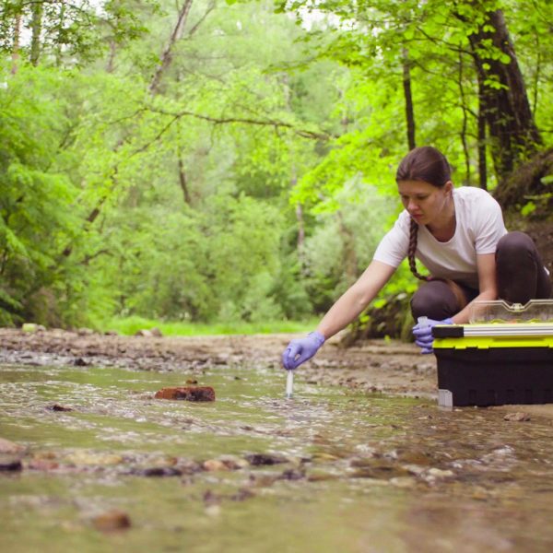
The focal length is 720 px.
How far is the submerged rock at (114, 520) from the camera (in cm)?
122.5
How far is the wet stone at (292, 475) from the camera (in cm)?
171.8
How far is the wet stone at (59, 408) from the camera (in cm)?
262.3
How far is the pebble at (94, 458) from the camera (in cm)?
173.7
